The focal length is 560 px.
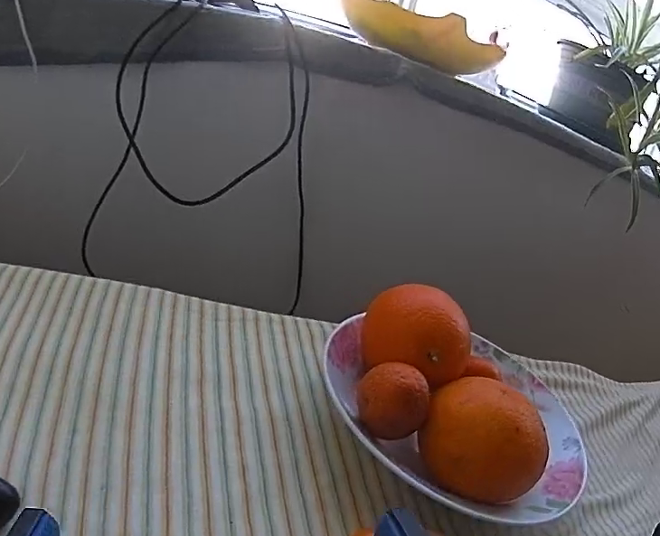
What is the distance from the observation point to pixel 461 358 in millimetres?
297

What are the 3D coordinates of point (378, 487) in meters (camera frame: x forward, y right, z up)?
(0.271, 0.028, -0.111)

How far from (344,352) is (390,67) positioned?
1.027 feet

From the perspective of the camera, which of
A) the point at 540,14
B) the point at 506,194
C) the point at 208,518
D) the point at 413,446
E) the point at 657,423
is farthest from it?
the point at 540,14

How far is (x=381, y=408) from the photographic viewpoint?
25.9 centimetres

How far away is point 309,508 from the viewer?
0.798 feet

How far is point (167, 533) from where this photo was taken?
7.97 inches

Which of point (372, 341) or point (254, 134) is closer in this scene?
point (372, 341)

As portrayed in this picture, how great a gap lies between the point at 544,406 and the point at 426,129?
0.307 metres

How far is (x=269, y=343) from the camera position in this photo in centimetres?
35.0

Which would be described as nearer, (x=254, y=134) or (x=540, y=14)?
(x=254, y=134)

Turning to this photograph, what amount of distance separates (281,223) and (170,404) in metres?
0.317

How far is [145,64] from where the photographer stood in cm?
45.1

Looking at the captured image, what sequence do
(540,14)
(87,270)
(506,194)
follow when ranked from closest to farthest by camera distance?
(87,270) → (506,194) → (540,14)

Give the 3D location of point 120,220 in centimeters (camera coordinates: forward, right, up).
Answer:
(52.0, -20.3, 5.1)

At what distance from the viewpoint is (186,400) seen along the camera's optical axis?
0.278 meters

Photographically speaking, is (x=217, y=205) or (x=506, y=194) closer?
(x=217, y=205)

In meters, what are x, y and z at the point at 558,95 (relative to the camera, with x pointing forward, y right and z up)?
(0.670, 0.307, 0.235)

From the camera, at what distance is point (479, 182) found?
58.9 centimetres

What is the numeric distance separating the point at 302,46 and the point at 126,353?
0.334 meters

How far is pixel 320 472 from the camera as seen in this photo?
0.875 ft

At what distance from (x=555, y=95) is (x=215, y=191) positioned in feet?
1.532

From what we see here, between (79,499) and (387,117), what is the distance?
1.462 ft
